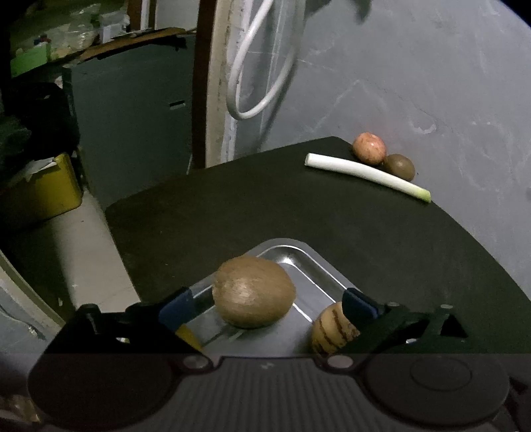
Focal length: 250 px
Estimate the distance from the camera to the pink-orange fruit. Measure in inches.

16.1 inches

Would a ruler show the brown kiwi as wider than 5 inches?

no

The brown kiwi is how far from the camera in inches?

6.8 inches

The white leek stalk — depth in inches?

14.9 inches

